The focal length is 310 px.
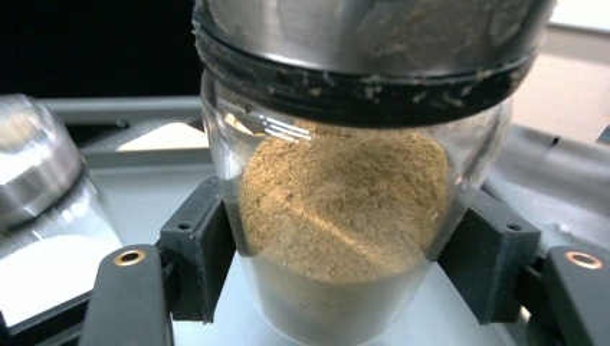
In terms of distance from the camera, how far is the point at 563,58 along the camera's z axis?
38.69 inches

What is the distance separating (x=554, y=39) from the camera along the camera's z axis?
976 mm

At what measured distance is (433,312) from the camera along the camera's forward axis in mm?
272

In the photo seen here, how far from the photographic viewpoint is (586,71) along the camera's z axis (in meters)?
0.967

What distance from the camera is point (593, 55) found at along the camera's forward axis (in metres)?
0.943

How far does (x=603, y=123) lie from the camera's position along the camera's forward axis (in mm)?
1002

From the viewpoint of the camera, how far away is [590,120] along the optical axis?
39.97 inches

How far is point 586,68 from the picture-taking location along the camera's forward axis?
96.5 centimetres

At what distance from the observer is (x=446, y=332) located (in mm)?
258
